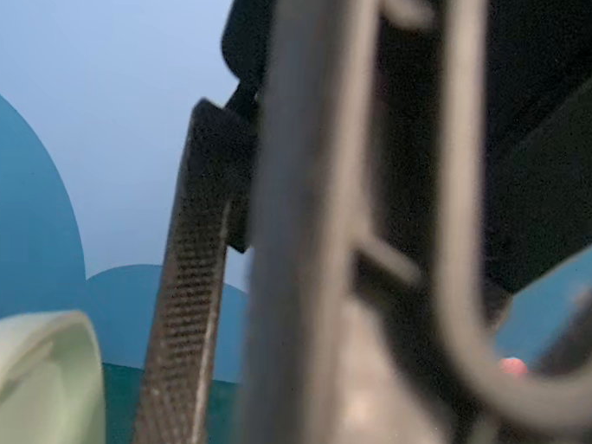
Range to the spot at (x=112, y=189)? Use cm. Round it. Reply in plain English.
The depth of the spot at (x=112, y=189) is 61 cm.
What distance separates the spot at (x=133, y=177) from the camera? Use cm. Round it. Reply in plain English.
Along the camera's viewing axis, the spot at (x=133, y=177) is 61 cm out.
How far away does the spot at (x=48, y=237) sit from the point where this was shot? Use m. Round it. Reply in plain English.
Seen from the camera, the spot at (x=48, y=237) lies at a depth of 0.63 m.
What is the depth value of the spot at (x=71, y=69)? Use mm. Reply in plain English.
The spot at (x=71, y=69) appears at a camera distance of 576 mm.
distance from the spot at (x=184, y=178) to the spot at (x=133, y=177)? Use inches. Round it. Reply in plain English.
The Euclidean distance from the spot at (x=184, y=178) to the spot at (x=133, y=177) measures 20 in.
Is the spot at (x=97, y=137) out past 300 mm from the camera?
Yes.
